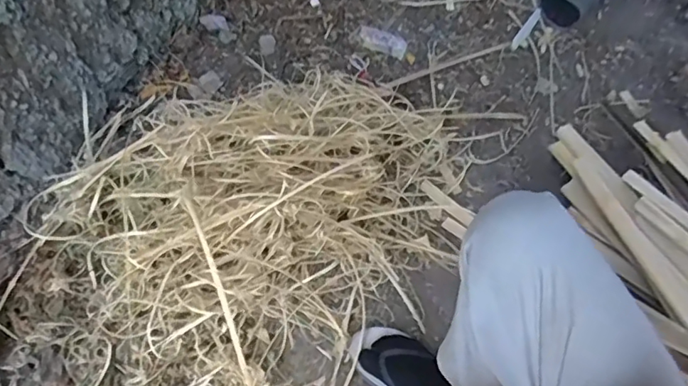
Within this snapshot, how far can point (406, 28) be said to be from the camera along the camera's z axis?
1.237 m

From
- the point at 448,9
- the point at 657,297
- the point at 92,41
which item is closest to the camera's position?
the point at 657,297

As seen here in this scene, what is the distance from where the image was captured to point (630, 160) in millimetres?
1010

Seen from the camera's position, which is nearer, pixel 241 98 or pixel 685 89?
pixel 241 98

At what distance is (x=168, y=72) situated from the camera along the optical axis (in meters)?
1.083

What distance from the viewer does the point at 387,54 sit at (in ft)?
3.911

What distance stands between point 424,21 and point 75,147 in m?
0.812

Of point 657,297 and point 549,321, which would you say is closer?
point 549,321

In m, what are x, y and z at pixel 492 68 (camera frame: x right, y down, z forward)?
(0.332, -0.278, 1.191)

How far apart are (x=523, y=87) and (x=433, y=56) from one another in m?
0.209

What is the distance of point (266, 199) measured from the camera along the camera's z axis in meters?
0.831

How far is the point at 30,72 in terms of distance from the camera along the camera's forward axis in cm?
84.1

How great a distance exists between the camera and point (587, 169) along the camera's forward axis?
90.6 cm

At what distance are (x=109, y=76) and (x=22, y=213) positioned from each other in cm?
29.4

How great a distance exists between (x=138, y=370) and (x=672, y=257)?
83.9cm

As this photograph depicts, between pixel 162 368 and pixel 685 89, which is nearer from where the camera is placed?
pixel 162 368

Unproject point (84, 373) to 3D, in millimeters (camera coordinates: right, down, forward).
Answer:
(-387, 270, 798)

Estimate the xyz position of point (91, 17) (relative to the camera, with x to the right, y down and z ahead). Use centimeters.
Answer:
(-43.8, -30.5, 92.5)

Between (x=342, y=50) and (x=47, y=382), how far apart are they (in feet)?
2.735

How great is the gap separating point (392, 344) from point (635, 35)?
37.09 inches

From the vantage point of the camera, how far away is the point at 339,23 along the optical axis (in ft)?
4.006

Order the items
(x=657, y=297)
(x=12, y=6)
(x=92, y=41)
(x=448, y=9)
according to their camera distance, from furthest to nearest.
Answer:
1. (x=448, y=9)
2. (x=92, y=41)
3. (x=657, y=297)
4. (x=12, y=6)

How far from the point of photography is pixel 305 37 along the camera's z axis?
3.904ft
